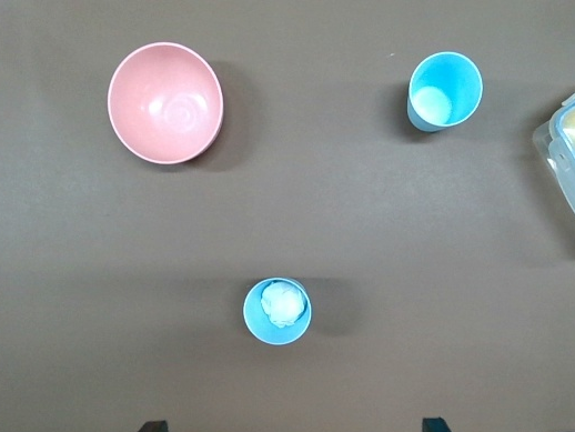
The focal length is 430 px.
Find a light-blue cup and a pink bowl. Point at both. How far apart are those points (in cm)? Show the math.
Light-blue cup: pixel (445, 83), depth ~ 50.4 cm
Pink bowl: pixel (165, 102), depth ~ 52.2 cm
Offset across the image ~ 33.7 cm
Depth offset = 52.2 - 50.4 = 1.8 cm
Straight-line distance = sqrt(offset across the image**2 + depth offset**2) = sqrt(33.7**2 + 1.8**2) = 33.7 cm
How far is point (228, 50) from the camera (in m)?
0.524
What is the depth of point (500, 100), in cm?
51.9
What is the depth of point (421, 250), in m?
0.545
